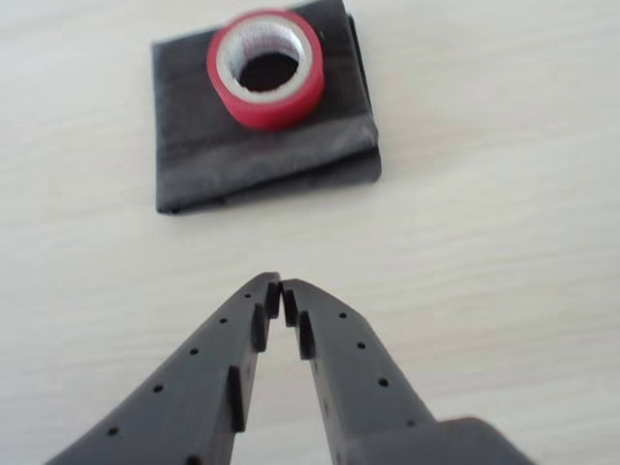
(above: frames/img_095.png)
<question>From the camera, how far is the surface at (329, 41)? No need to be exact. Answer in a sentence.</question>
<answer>The surface at (329, 41) is at a depth of 24cm.</answer>
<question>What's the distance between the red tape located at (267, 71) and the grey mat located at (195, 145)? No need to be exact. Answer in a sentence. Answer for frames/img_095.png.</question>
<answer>The vector from the red tape located at (267, 71) to the grey mat located at (195, 145) has a length of 5cm.</answer>
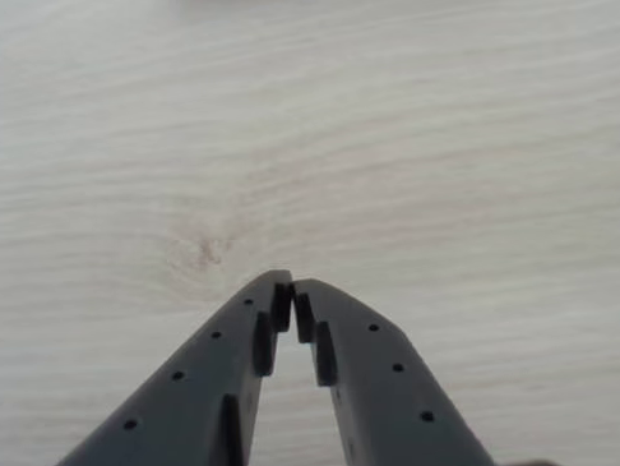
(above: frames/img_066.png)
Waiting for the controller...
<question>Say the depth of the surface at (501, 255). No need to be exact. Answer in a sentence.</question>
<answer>The range from the camera to the surface at (501, 255) is 22cm.</answer>
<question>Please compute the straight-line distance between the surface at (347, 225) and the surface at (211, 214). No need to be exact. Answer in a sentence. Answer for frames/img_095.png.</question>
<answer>The real-world distance between the surface at (347, 225) and the surface at (211, 214) is approximately 6cm.</answer>
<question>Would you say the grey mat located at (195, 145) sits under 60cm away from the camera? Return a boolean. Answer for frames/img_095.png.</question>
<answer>True</answer>
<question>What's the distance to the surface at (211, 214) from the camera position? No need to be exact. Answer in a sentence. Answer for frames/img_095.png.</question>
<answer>Measured from the camera, the surface at (211, 214) is 24cm away.</answer>
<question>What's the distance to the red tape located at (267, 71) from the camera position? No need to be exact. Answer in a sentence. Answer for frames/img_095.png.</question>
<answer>The camera sees the red tape located at (267, 71) at a depth of 23cm.</answer>
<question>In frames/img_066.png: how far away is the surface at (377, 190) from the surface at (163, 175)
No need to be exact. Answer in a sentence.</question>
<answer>The surface at (163, 175) and the surface at (377, 190) are 7cm apart.</answer>
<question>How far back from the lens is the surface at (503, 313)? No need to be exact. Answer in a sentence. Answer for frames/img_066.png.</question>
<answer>The camera sees the surface at (503, 313) at a depth of 22cm.</answer>
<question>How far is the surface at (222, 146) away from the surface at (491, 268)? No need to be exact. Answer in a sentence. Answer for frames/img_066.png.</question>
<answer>The direct distance between the surface at (222, 146) and the surface at (491, 268) works out to 10cm.</answer>
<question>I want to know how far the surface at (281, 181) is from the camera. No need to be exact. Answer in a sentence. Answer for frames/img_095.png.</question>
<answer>The photo places the surface at (281, 181) at a depth of 24cm.</answer>
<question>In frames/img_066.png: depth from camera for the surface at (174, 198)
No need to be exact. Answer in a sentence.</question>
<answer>Seen from the camera, the surface at (174, 198) lies at a depth of 24cm.</answer>
